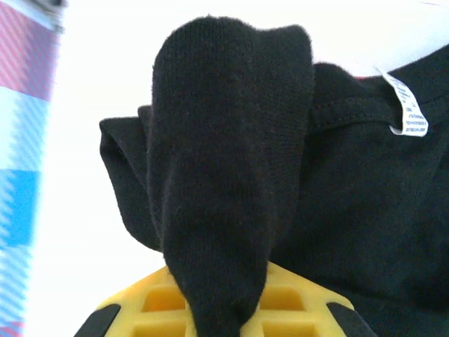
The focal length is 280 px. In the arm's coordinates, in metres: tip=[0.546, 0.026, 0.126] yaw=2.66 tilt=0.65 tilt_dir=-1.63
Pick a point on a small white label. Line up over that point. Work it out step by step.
Small white label: pixel (415, 126)
Where the gripper would land: (266, 239)
Gap right in the image ~ 0.077 m
Gap up in the image ~ 0.057 m
Image right, in the arm's axes = (cos(yaw), sin(yaw)) = (cos(2.66), sin(2.66)) = (-0.886, 0.463)
Image up, in the arm's axes = (-sin(yaw), cos(yaw)) = (-0.463, -0.886)
Move = gap right * image right + gap up * image up = 0.077 * (-0.886, 0.463) + 0.057 * (-0.463, -0.886) = (-0.095, -0.015) m
Target = tip + move = (0.546, 0.026) + (-0.095, -0.015) = (0.451, 0.011) m
Distance to move = sqrt((-0.095)**2 + (-0.015)**2) = 0.096 m
Lined up to begin with (within 0.02 m)? 0.096 >= 0.02, so no
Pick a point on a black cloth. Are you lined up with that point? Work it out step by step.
Black cloth: pixel (326, 189)
Where the gripper would land: (266, 239)
Gap right in the image ~ 0.036 m
Gap up in the image ~ 0.028 m
Image right, in the arm's axes = (cos(yaw), sin(yaw)) = (cos(2.66), sin(2.66)) = (-0.886, 0.463)
Image up, in the arm's axes = (-sin(yaw), cos(yaw)) = (-0.463, -0.886)
Move = gap right * image right + gap up * image up = 0.036 * (-0.886, 0.463) + 0.028 * (-0.463, -0.886) = (-0.045, -0.008) m
Target = tip + move = (0.546, 0.026) + (-0.045, -0.008) = (0.501, 0.018) m
Distance to move = sqrt((-0.045)**2 + (-0.008)**2) = 0.046 m
Lined up (within 0.02 m)? 0.046 >= 0.02, so no
